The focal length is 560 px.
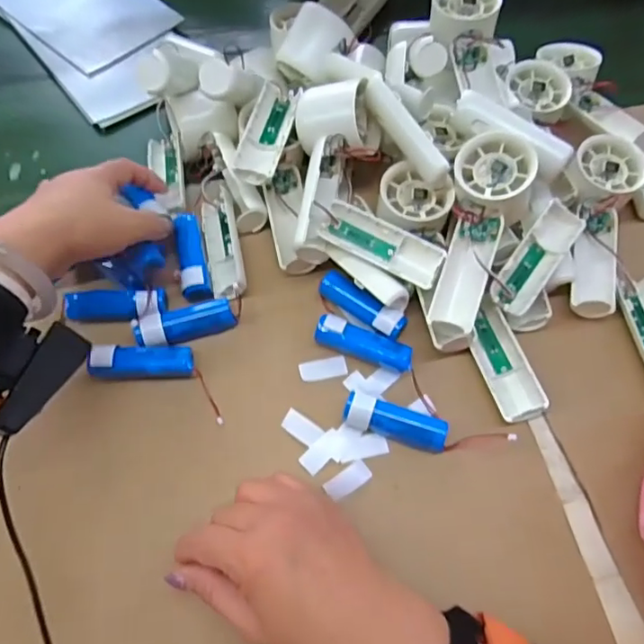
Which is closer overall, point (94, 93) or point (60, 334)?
point (60, 334)

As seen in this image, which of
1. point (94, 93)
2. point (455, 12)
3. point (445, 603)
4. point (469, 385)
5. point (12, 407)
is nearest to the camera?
point (12, 407)

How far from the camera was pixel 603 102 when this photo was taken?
515mm

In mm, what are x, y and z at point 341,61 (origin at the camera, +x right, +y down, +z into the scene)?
(16, -220, 473)

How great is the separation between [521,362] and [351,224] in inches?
6.42

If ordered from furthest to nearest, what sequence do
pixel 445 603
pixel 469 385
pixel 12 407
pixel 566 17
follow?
pixel 566 17 > pixel 469 385 > pixel 445 603 > pixel 12 407

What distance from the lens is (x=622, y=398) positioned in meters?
0.41

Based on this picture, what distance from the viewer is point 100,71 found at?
565mm

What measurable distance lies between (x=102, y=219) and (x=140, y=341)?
0.307 feet

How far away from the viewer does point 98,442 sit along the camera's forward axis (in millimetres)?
387

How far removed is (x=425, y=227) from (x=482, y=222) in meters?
0.04

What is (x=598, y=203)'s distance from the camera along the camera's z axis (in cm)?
45.0

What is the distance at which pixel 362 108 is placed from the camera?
45.3cm

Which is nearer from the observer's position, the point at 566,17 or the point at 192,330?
the point at 192,330

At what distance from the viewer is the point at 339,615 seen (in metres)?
0.27

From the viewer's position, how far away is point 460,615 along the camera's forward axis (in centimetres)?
30.5

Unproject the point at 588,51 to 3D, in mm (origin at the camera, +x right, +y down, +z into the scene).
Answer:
(248, -252, 522)

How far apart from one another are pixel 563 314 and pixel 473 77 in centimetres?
21.6

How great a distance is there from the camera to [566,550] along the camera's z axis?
0.37 m

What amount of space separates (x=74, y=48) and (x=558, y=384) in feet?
1.87

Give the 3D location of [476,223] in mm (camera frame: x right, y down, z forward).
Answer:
(116, -74, 419)

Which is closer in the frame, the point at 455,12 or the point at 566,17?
the point at 455,12

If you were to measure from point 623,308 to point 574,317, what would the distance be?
0.118 ft
